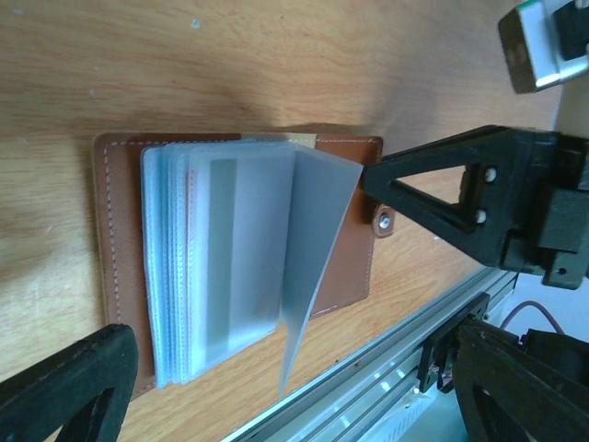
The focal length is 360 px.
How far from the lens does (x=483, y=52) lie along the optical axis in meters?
0.308

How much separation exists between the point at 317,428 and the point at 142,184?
0.236 meters

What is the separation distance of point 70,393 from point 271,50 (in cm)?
13.8

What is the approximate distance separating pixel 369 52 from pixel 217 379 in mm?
192

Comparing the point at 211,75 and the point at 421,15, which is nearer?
the point at 211,75

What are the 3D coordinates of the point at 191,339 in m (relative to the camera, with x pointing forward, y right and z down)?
(0.140, -0.039, 0.047)

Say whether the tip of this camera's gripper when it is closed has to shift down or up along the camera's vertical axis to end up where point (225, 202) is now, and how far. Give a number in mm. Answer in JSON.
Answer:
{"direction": "up", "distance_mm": 40}

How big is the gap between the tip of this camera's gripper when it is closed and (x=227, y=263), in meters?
0.055

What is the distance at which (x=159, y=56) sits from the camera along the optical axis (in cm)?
12.1

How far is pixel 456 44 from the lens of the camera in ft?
0.884

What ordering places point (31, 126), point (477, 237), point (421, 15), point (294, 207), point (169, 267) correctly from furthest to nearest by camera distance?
point (421, 15) → point (477, 237) → point (294, 207) → point (169, 267) → point (31, 126)

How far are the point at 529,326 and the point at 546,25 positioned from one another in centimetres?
69.0

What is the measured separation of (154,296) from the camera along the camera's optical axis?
13.0cm

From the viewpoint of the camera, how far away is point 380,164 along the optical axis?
19.6cm

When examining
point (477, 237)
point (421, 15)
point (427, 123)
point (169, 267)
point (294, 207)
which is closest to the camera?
point (169, 267)

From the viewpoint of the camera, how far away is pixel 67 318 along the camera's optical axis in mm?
122

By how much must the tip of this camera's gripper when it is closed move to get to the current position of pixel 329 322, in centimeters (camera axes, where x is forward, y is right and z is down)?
(14.9, 2.5, 3.7)

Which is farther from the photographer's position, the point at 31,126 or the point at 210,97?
the point at 210,97

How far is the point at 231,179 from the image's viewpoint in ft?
0.426

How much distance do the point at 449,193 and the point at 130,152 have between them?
0.973ft

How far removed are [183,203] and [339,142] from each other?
0.337 feet

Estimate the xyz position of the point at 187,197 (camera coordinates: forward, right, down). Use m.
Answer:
(0.119, -0.034, -0.007)

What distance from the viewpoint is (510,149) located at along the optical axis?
0.160m

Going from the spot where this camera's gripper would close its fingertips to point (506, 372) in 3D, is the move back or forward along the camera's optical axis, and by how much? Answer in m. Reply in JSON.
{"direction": "back", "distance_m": 0.025}

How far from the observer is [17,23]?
0.093 m

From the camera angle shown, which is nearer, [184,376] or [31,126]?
[31,126]

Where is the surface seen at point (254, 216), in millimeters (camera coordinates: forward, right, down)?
(144, -15, -1)
